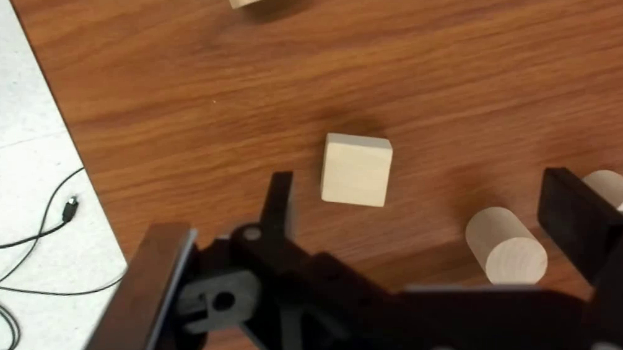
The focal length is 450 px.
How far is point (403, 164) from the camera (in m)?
0.223
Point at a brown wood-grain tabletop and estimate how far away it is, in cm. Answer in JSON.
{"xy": [472, 55], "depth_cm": 20.9}
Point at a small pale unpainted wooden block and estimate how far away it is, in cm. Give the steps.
Pixel: (357, 171)
Edge pixels: (352, 204), (360, 136)
Size in pixels = sqrt((360 - 352)^2 + (204 - 136)^2) = 68 px
Physical size: about 3.2 cm
Distance from the camera = focal length * physical size / size in pixels = 450 * 3.2 / 68 = 21.2 cm
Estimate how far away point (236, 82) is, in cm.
20.9
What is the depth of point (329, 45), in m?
0.206
